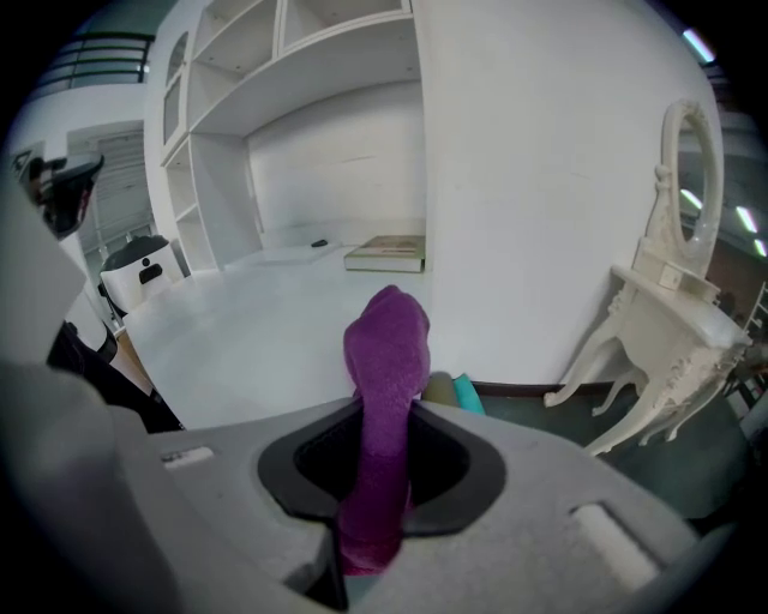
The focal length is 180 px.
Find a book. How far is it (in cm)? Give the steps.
Pixel: (393, 252)
Edges: (349, 253), (424, 253)
Size in the image = 424 − 349 = 75 px
Actual size ≈ 15.1 cm
Distance from the camera = focal length × actual size / size in the image = 180 × 15.1 / 75 = 36.2 cm
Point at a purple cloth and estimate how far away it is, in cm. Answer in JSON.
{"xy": [385, 344], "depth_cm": 10.0}
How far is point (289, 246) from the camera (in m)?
0.629
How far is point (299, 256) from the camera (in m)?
0.476
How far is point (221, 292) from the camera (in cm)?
33.9
